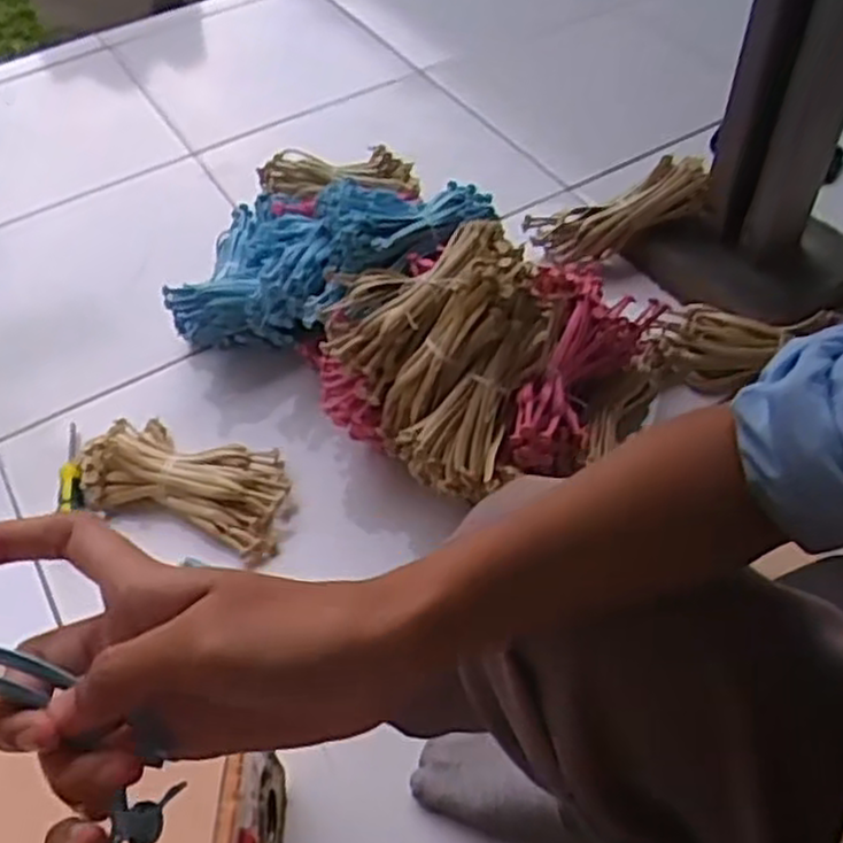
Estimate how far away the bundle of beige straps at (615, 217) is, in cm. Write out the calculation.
Edge pixels: (532, 244), (708, 168)
True size ≈ 23.1 cm
Size in the image = √((708 - 532)² + (244 - 168)²) = 192 px
Focal length ≈ 880 px
Depth = focal length × true size / size in the image = 880 × 23.1 / 192 = 105.9 cm
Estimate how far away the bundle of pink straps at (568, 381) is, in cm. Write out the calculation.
Edge pixels: (599, 277), (502, 464)
True size ≈ 20.7 cm
Size in the image = √((599 - 502)² + (464 - 277)²) = 211 px
Depth = focal length × true size / size in the image = 880 × 20.7 / 211 = 86.3 cm
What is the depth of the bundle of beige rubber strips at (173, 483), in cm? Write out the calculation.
Edge pixels: (81, 449), (288, 521)
True size ≈ 22.5 cm
Size in the image = √((288 - 81)² + (521 - 449)²) = 219 px
Depth = focal length × true size / size in the image = 880 × 22.5 / 219 = 90.4 cm
